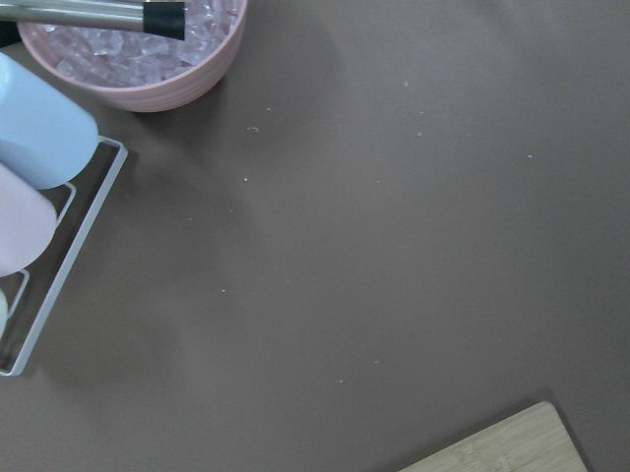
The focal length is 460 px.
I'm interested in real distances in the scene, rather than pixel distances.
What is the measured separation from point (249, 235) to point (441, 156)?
0.688ft

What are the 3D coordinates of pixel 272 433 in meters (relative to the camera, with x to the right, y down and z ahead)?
(-0.037, 0.166, 0.391)

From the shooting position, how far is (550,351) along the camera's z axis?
1.359 ft

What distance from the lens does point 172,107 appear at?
43.2cm

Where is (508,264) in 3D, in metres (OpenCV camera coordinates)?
(0.184, 0.024, 0.437)

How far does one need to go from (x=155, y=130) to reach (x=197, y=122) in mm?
44

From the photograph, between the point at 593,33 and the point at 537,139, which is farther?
the point at 593,33

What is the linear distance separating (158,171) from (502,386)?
381 mm

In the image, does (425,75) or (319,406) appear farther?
(425,75)

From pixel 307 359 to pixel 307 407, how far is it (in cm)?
4.0

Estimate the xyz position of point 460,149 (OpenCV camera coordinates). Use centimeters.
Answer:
(14.8, -9.1, 46.9)

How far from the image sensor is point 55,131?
33.4cm

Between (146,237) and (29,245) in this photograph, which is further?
(146,237)

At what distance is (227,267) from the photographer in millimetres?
430

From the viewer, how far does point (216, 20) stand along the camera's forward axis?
44.7 cm

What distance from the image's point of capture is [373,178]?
0.459 metres

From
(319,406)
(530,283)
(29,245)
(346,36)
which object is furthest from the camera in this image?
(346,36)

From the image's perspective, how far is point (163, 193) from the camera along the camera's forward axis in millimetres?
450

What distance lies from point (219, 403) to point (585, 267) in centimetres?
36.2

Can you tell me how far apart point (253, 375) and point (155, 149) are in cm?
24.3

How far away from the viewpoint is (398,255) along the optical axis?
0.437 metres

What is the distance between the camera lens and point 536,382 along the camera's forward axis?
1.334 ft

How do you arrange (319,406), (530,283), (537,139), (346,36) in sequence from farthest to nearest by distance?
(346,36) > (537,139) > (530,283) > (319,406)
